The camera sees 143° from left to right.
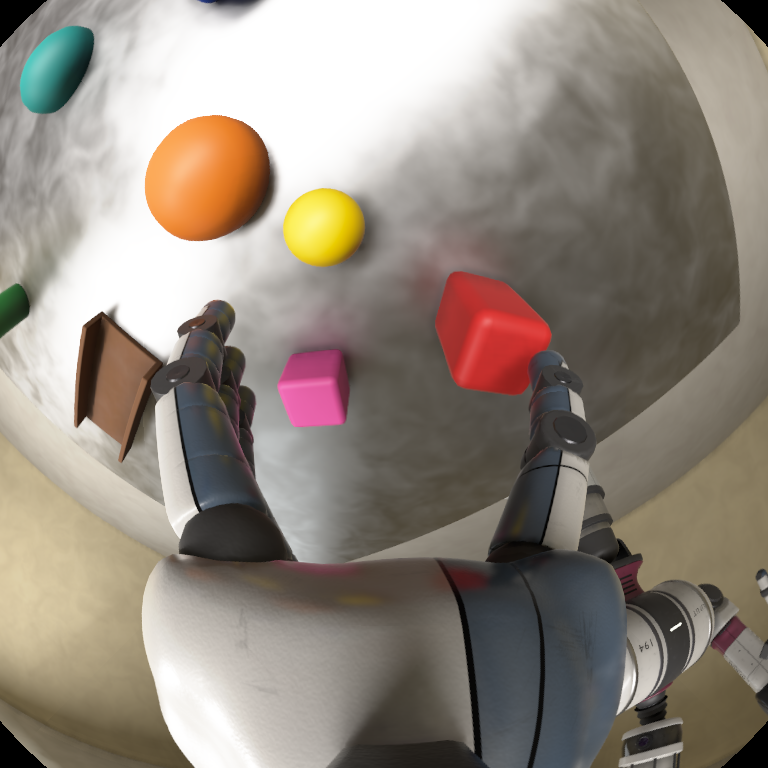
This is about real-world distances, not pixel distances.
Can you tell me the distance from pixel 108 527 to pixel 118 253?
4.97 m

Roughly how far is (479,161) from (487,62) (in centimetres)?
8.4

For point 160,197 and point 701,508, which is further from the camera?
point 701,508

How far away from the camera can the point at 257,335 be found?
25.7cm

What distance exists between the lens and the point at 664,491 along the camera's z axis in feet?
7.50

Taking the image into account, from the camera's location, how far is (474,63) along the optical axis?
0.12m

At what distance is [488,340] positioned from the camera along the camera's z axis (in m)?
0.16

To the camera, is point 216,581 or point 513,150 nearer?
point 216,581

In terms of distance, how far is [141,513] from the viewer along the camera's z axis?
2.37 meters

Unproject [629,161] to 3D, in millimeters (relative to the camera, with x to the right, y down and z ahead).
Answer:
(208, -189, 152)

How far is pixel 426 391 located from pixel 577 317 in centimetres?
16.6

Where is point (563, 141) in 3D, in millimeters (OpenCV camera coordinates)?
(136, -184, 154)

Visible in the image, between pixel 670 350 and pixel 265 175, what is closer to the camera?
pixel 265 175

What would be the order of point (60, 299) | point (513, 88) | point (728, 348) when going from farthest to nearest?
point (728, 348), point (60, 299), point (513, 88)

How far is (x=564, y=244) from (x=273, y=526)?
27.1 cm

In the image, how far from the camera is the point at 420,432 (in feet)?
1.09

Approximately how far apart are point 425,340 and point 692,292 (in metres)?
0.33

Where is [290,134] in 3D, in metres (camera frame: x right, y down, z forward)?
(-0.065, -0.174, 0.159)

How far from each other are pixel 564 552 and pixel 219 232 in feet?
0.80

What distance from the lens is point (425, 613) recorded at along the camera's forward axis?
26 mm

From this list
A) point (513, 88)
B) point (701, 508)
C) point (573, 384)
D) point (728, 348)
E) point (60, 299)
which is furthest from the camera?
point (701, 508)

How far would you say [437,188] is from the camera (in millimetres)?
187

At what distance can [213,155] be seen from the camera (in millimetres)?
131
